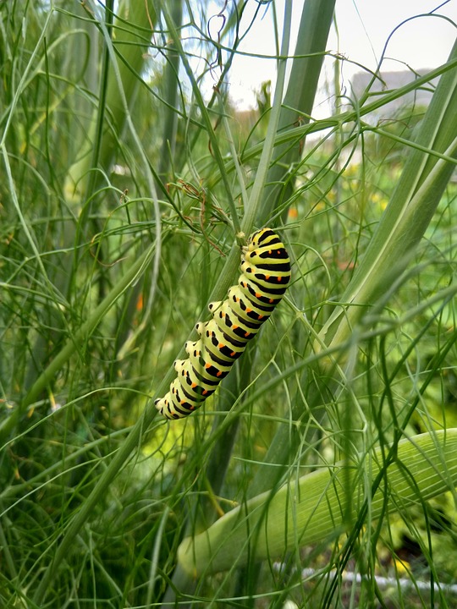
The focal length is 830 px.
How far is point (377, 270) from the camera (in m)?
0.168
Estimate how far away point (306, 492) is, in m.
0.177
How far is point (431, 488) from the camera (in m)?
0.169
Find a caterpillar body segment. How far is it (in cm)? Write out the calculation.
Position in the image: (229, 325)
Endpoints: (170, 418), (280, 240)
Span in pixels = √((280 - 170)² + (418 - 240)²) = 209 px
True span ≈ 3.9 cm
Depth = focal length × true span / span in pixels = 830 × 3.9 / 209 = 15.5 cm
